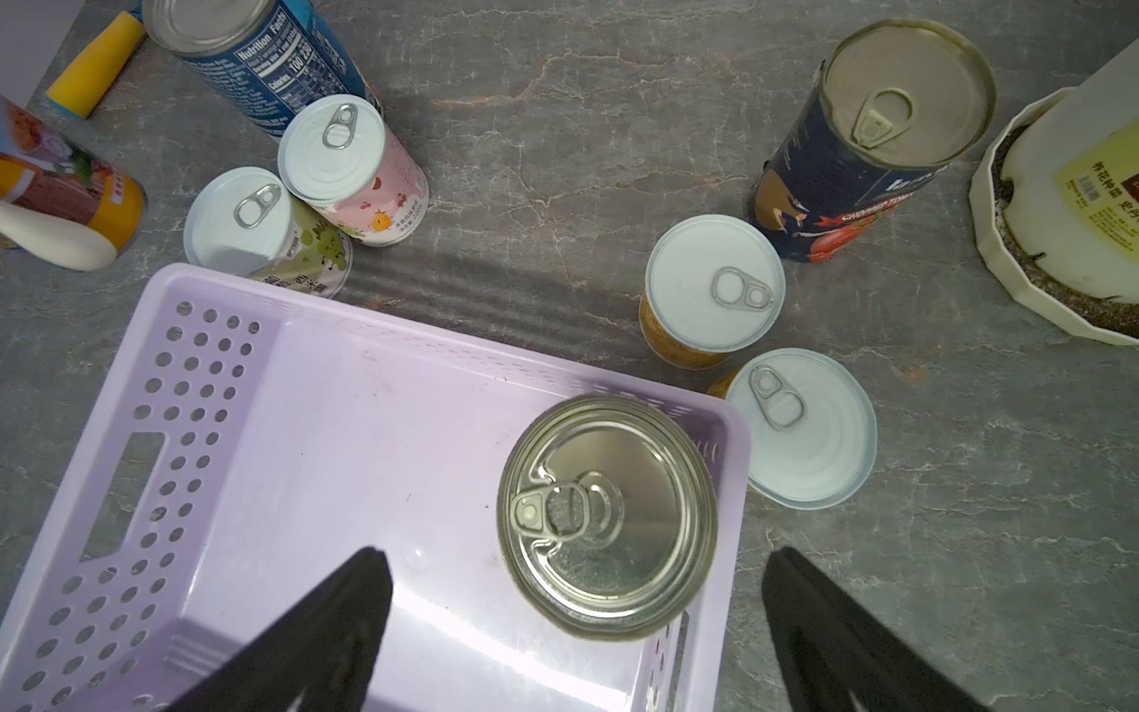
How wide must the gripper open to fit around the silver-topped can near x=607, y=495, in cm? A gripper closing on the silver-topped can near x=607, y=495 needs an opening of about 8.4 cm.
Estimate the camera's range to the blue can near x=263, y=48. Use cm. The blue can near x=263, y=48 appears at a camera distance of 22.9 cm.
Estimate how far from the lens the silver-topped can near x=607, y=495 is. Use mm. In this image, the depth of the silver-topped can near x=607, y=495 is roughly 157 mm.
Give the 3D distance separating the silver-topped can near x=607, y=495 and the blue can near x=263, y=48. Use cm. The vector from the silver-topped can near x=607, y=495 to the blue can near x=263, y=48 has a length of 29.7 cm.
